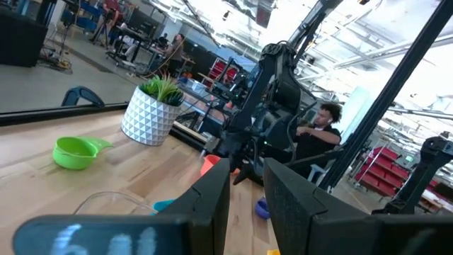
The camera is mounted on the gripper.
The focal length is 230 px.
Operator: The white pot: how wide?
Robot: About 0.123m.
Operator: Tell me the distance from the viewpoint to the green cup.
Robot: About 0.425m.
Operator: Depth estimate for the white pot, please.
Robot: About 0.597m.
